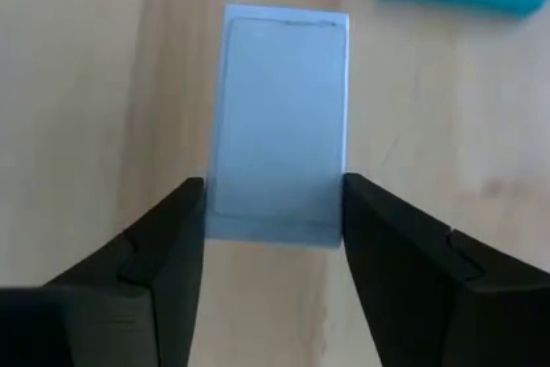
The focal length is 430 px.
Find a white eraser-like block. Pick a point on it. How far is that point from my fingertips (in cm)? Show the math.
Where the fingertips would meet: pixel (284, 201), depth ≈ 10.9 cm
White eraser-like block: pixel (276, 168), depth ≈ 10.5 cm
Ahead = object depth − fingertip depth = 10.5 − 10.9 = -0.4 cm
Right of the fingertips ≈ -0.2 cm
Down from the fingertips ≈ -0.9 cm
Distance = √(ahead² + right² + down²) = √((-0.4)² + (-0.2)² + (-0.9)²) = 1.0 cm
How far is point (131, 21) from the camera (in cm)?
16.4
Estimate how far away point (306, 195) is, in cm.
10.4
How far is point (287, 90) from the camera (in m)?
0.11
